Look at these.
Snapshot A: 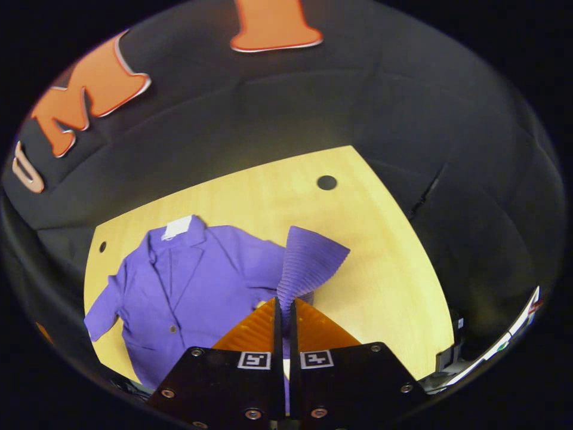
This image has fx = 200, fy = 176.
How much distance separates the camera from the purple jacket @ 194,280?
35.7 centimetres
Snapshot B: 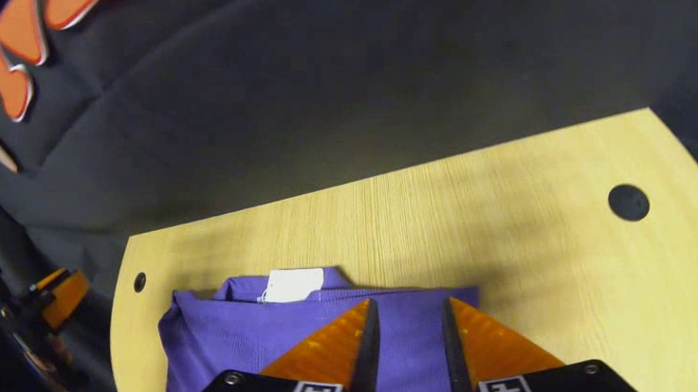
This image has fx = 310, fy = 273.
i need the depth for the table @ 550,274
24.7 centimetres
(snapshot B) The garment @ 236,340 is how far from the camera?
34.6 centimetres
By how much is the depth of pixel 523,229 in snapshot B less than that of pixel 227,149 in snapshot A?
16.8 centimetres
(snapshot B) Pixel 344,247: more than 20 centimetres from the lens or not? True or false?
true
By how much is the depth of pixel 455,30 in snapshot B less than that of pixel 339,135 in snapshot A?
30.5 centimetres
